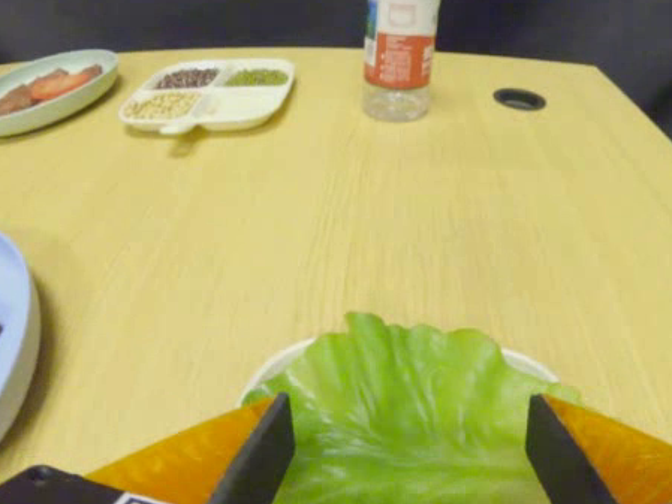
Is it more than 700 millimetres from the camera to the surface at (x=108, y=205)?
no
Estimate the distance that separates the surface at (x=544, y=256) and the surface at (x=585, y=69). No need to be exact.
459 millimetres
What is the depth value of the surface at (x=585, y=69)? No need to be exact.
557 millimetres
